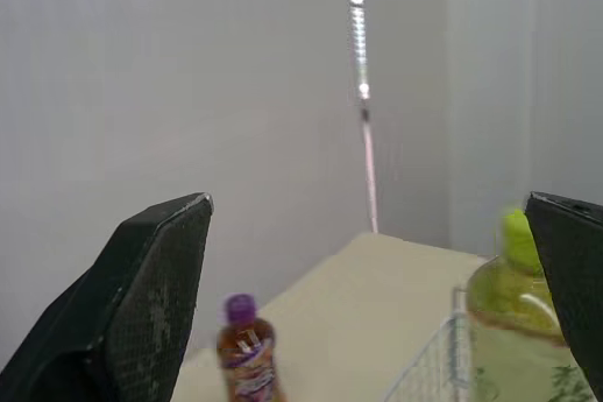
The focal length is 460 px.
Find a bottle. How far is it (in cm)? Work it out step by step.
Pixel: (247, 337)
Edge pixels: (223, 373), (274, 364)
Span in pixels = √((274 - 223)² + (373 - 364)²) = 52 px
Physical span ≈ 4.6 cm
Distance from the camera = focal length · physical span / span in pixels = 460 · 4.6 / 52 = 40.7 cm
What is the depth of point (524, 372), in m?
0.20
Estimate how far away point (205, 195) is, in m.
0.10
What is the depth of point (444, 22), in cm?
89.7
